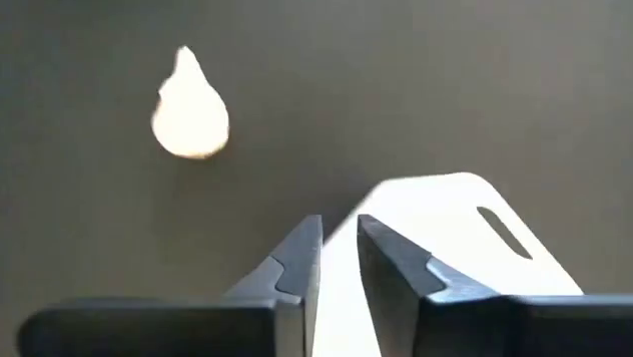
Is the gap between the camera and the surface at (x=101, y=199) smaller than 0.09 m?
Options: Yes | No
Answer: No
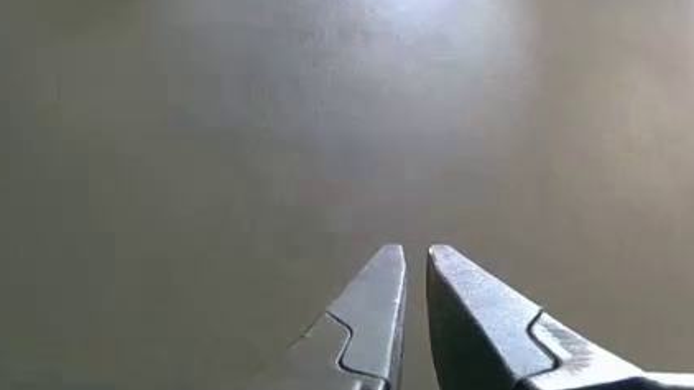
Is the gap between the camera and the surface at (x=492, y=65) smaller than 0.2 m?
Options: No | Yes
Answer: No
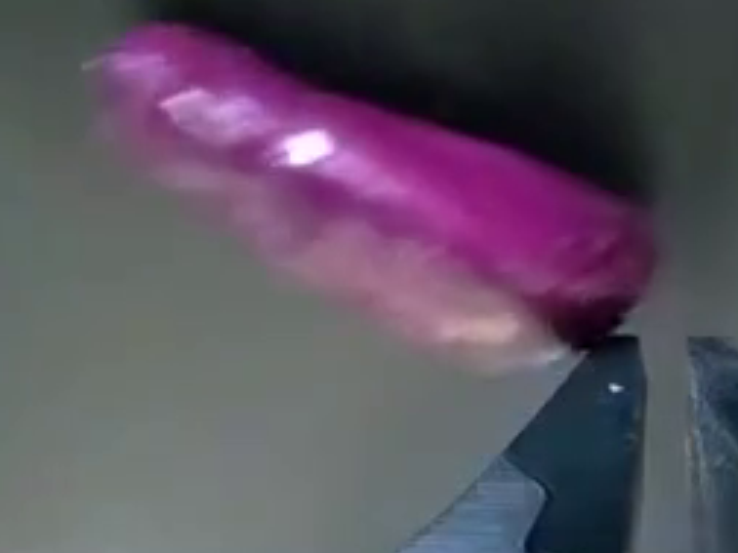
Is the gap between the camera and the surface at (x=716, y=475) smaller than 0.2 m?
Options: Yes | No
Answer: Yes
